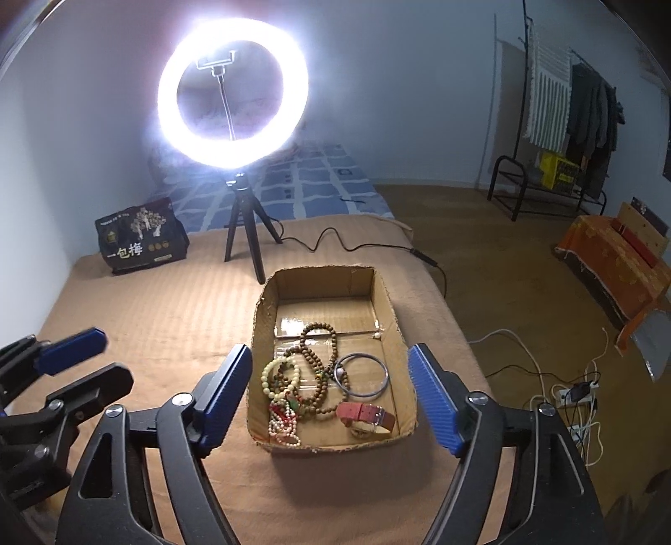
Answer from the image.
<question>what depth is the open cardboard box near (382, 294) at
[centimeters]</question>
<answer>36.2</answer>
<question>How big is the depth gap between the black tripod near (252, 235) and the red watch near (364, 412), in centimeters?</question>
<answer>22.5</answer>
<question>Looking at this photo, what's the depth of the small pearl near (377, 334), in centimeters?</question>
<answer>36.2</answer>
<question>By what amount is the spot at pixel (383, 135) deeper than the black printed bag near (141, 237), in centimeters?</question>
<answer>102.3</answer>
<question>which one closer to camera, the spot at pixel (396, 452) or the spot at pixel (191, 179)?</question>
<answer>spot at pixel (396, 452)</answer>
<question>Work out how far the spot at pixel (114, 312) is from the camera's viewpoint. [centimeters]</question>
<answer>40.1</answer>
